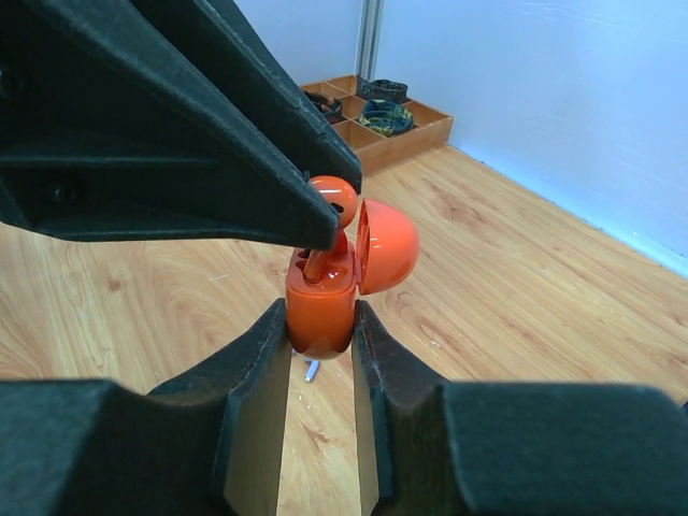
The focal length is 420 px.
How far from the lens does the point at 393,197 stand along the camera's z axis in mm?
611

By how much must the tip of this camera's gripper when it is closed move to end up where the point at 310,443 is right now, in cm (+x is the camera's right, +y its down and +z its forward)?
(-1.7, 12.6, 17.3)

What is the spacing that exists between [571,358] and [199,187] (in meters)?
0.42

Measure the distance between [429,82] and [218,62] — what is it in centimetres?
77.0

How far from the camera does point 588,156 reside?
603mm

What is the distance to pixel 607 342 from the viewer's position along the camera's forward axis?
1.408ft

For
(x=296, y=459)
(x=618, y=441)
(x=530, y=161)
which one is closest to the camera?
(x=618, y=441)

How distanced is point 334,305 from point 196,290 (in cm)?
35.6

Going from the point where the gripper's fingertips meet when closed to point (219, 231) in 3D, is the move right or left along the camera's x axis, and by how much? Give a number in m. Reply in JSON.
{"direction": "left", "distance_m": 0.026}

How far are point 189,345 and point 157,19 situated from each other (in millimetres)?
331

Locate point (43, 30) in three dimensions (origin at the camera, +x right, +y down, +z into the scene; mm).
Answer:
(-58, -44, 81)

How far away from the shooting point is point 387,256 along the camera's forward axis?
0.368 feet

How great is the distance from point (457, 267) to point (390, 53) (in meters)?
0.55

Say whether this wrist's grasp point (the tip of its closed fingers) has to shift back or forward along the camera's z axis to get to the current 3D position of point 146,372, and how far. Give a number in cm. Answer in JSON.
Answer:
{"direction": "forward", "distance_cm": 20.8}

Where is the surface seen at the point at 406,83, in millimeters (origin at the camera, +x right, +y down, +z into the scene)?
(133, -347, 840)

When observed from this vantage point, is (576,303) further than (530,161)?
No

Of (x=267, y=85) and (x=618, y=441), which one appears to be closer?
(x=618, y=441)

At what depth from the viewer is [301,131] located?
11.2cm

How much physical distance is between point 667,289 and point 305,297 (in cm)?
56.5

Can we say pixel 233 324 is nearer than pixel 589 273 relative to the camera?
Yes

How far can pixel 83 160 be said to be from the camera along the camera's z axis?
0.309ft

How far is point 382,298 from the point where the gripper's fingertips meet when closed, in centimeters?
30.7

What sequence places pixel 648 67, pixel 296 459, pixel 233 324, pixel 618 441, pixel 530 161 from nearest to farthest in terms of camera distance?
1. pixel 618 441
2. pixel 296 459
3. pixel 233 324
4. pixel 648 67
5. pixel 530 161

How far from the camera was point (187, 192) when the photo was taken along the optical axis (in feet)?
0.35

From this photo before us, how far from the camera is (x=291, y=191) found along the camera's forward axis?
0.10 meters

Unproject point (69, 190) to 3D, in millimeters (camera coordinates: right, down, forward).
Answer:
(-71, -17, 108)

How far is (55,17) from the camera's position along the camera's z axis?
71 mm
